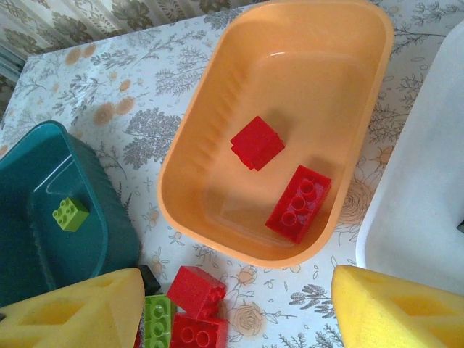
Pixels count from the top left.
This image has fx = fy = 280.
I need to center on the green lego @ (71, 213). Shift left or right? left
Give the along-axis distance from the fingertip plane to the green lego @ (71, 213). 23.2 centimetres
fingertips—the red lego @ (297, 208) distance? 17.0 centimetres
